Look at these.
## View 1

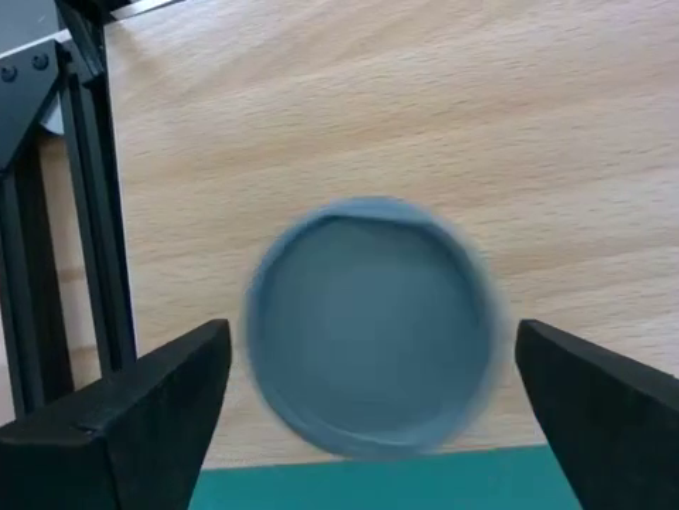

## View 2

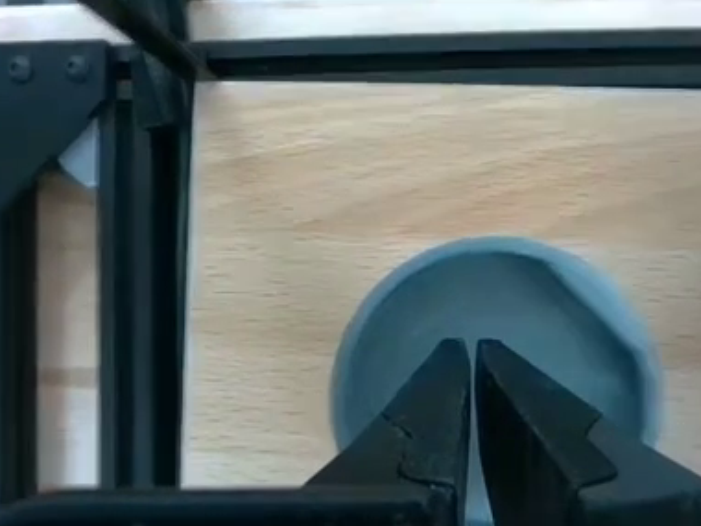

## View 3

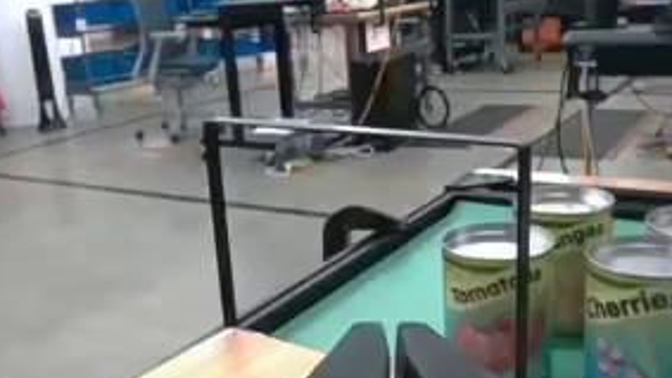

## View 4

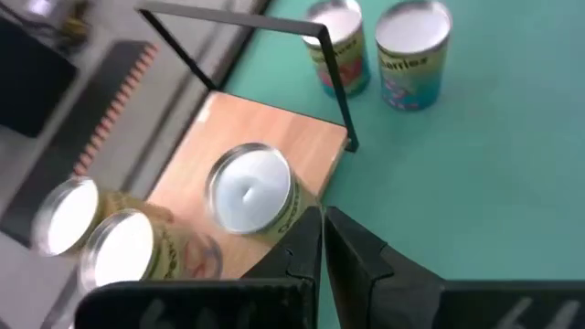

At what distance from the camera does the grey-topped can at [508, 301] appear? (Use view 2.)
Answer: The grey-topped can at [508, 301] has a depth from the camera of 12.6 centimetres.
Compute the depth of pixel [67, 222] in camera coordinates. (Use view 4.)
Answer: The range from the camera to pixel [67, 222] is 25.0 centimetres.
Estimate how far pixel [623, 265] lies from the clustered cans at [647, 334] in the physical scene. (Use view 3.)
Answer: The segment joining the clustered cans at [647, 334] and pixel [623, 265] has a length of 3.8 centimetres.
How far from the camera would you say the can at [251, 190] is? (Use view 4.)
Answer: The z-distance from the camera to the can at [251, 190] is 20.8 centimetres.
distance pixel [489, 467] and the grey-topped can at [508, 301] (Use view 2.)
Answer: Between pixel [489, 467] and the grey-topped can at [508, 301], the distance is 4.8 centimetres.
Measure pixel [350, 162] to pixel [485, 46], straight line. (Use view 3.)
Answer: Measured point to point, pixel [350, 162] and pixel [485, 46] are 206.5 centimetres apart.
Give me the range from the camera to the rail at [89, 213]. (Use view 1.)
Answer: The rail at [89, 213] is at a depth of 22.8 centimetres.
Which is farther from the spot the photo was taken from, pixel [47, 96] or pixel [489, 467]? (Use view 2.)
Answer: Of pixel [47, 96] and pixel [489, 467], the one sitting further away is pixel [47, 96].
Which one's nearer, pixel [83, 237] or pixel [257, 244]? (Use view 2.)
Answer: Between pixel [83, 237] and pixel [257, 244], the one closer to the camera is pixel [257, 244].
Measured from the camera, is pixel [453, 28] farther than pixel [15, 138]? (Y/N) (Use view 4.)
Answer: N
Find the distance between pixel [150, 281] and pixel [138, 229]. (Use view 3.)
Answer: Straight-line distance, pixel [150, 281] to pixel [138, 229]: 69.4 centimetres.
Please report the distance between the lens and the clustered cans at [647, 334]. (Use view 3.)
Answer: By my estimate, the clustered cans at [647, 334] are 39.5 centimetres from the camera.
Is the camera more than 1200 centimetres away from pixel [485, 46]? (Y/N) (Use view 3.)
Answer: N
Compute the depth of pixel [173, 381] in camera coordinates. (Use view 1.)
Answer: Measured from the camera, pixel [173, 381] is 7.6 centimetres away.
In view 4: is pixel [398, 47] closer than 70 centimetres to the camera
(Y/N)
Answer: Y
